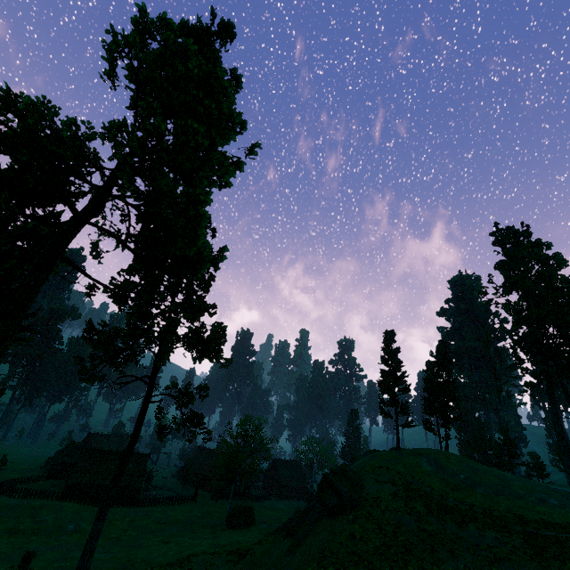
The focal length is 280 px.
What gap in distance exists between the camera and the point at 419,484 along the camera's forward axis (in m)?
30.0

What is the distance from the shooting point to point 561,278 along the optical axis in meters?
46.7

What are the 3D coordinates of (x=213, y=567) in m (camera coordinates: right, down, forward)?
(-6.26, 24.68, 24.88)

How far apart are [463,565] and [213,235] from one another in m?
30.2

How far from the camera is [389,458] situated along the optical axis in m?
34.7

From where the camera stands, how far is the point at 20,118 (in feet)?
52.2

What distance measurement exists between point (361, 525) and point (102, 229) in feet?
88.4

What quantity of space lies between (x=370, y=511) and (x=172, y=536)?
1146 inches

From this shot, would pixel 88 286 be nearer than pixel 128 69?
No

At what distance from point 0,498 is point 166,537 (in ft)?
82.5

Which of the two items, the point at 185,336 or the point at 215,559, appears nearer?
the point at 185,336

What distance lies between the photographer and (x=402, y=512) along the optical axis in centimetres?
2170

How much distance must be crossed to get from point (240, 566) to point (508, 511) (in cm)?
2497

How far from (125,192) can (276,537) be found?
30049 mm

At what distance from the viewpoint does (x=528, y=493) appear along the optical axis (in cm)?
2992

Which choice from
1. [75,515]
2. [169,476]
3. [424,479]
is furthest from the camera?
[169,476]

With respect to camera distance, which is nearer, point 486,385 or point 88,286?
point 88,286

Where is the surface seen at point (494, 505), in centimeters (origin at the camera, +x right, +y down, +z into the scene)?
(2055, 2160, 2792)

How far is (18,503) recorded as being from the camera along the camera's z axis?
37781mm

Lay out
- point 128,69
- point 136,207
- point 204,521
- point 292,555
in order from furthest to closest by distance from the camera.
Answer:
point 204,521 > point 292,555 > point 136,207 > point 128,69

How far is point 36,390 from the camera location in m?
78.8

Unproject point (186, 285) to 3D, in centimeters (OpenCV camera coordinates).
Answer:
(-767, 3, 2222)

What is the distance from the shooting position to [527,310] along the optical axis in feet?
156
